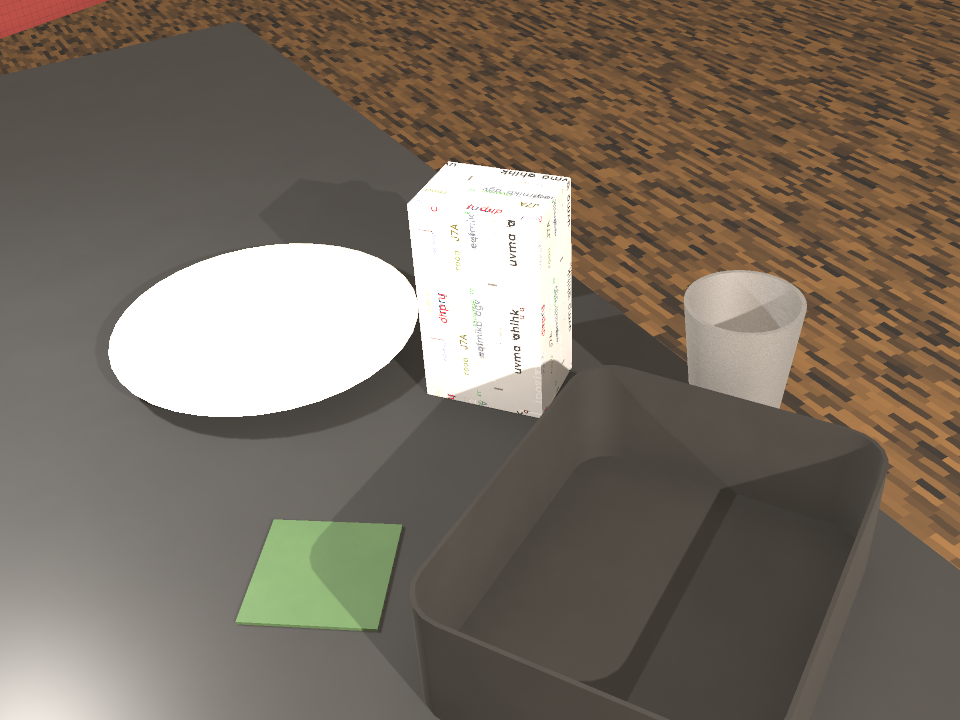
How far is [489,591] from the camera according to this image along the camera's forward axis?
64.8 cm

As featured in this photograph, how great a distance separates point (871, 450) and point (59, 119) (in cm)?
104.8

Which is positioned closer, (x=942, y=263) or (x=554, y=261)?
(x=554, y=261)

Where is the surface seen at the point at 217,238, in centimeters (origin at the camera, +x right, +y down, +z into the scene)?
(-25.1, -11.6, 103.0)

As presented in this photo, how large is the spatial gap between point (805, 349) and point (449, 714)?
1.56m

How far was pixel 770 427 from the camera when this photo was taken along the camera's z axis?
66.0 cm

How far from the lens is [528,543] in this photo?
26.69 inches

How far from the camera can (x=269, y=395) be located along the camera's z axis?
0.81 meters

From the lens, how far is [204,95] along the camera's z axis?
1.33 metres

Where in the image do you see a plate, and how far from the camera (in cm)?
(263, 330), 88.9 cm

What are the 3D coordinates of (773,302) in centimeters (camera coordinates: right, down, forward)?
(19.6, -3.8, 71.7)

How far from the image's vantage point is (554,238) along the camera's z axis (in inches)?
28.63

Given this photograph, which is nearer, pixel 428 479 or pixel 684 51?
pixel 428 479

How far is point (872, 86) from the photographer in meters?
2.96

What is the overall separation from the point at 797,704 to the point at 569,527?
225mm

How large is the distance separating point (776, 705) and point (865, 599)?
10.0 cm

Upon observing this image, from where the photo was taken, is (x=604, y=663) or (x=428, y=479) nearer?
(x=604, y=663)

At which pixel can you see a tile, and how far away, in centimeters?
(322, 575), 66.7 centimeters

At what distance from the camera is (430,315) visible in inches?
30.18
